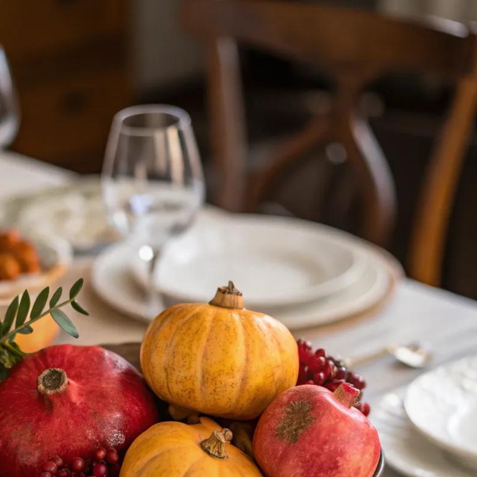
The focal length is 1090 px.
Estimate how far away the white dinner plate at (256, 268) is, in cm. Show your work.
Edges: (158, 258), (356, 272)
Actual span across the view ≈ 26.5 cm
Span in pixels = √((356 − 158)² + (272 − 258)²) = 198 px
Distance = focal length × actual span ÷ span in pixels = 1090 × 26.5 ÷ 198 = 145.9 cm
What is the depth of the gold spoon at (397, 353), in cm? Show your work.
Edges: (345, 360), (430, 360)
Actual span across the view ≈ 9.2 cm
Span in pixels = 430 − 345 = 85 px
Distance = focal length × actual span ÷ span in pixels = 1090 × 9.2 ÷ 85 = 118.0 cm
